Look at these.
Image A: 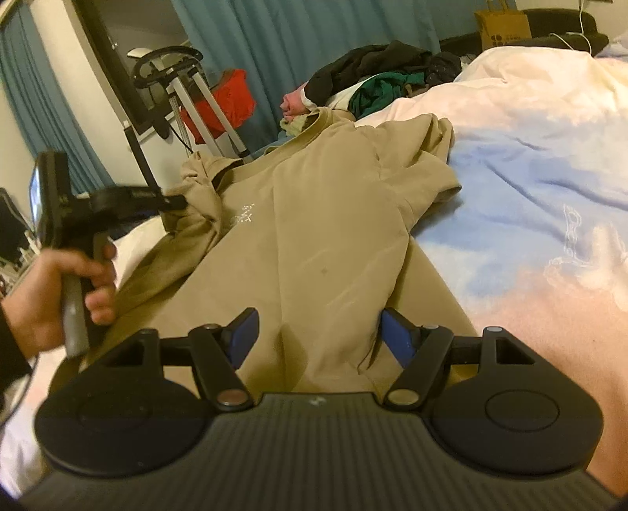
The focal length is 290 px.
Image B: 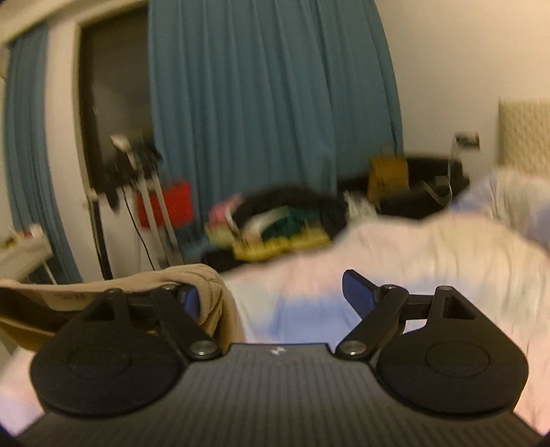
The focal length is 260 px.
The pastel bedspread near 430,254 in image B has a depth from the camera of 54.4 centimeters.
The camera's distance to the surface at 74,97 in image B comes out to 130.8 centimeters.
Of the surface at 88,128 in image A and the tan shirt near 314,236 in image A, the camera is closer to the tan shirt near 314,236 in image A.
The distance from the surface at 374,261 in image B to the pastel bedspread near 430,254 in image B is 14.6 centimeters.
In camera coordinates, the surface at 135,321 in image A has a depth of 24.1 centimeters.
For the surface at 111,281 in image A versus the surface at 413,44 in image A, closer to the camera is the surface at 111,281 in image A.
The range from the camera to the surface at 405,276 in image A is 18.4 centimeters.
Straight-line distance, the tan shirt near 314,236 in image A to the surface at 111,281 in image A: 19.9 centimeters.
